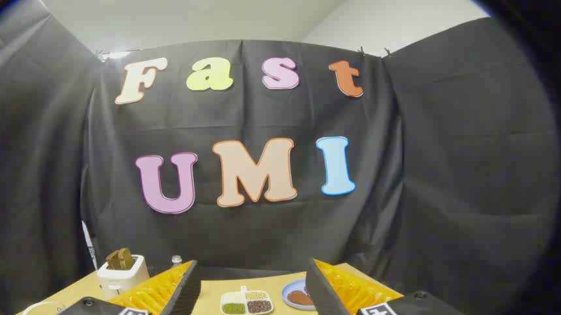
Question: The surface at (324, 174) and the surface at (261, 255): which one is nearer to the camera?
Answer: It looks like the surface at (261, 255) is nearer.

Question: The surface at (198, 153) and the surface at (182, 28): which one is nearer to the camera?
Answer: It looks like the surface at (198, 153) is nearer.

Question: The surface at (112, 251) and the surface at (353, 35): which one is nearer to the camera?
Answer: It looks like the surface at (112, 251) is nearer.

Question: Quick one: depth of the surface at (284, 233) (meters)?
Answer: Roughly 0.865 meters.

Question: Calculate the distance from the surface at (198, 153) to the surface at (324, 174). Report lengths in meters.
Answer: Roughly 0.567 meters.

